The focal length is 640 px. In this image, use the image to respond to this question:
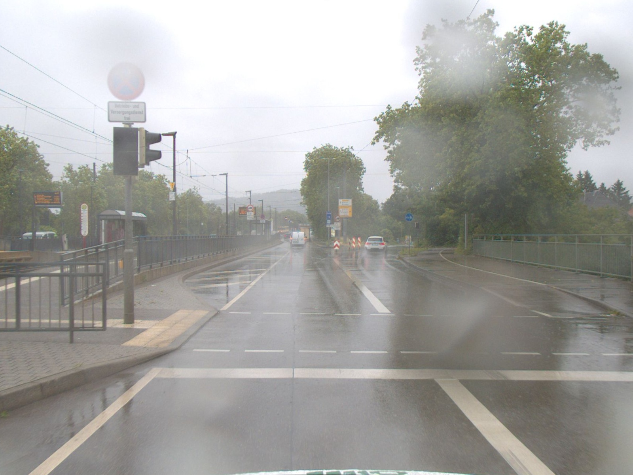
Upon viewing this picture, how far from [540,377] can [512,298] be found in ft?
28.7

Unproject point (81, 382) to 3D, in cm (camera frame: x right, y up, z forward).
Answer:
(-233, -137, 638)

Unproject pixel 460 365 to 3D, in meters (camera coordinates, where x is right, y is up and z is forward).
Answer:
(1.72, -1.46, 7.59)

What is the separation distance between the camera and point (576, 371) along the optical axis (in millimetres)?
7327

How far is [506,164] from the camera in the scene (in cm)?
3536

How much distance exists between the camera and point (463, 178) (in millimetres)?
35403

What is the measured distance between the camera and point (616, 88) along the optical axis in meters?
35.5

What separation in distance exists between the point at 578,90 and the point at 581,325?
27.7 meters

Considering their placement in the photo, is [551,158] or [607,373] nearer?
[607,373]

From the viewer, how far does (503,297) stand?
52.4 feet

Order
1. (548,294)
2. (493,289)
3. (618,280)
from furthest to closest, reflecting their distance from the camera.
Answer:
(618,280) > (493,289) > (548,294)

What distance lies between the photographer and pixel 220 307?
43.0ft

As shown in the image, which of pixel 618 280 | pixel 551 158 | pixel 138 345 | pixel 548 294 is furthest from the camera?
pixel 551 158

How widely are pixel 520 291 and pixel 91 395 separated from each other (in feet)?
41.5

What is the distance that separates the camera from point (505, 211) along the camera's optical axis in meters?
37.7

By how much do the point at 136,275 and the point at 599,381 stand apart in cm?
1322

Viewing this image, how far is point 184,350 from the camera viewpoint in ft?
27.6

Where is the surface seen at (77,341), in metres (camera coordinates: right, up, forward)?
(-3.17, -1.31, 8.54)

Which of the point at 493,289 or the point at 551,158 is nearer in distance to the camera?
the point at 493,289

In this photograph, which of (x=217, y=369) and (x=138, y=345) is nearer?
(x=217, y=369)

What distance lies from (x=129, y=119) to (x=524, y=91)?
29953 millimetres

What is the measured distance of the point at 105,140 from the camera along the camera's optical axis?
10.3 meters

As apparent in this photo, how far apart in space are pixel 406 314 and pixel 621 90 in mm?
20469
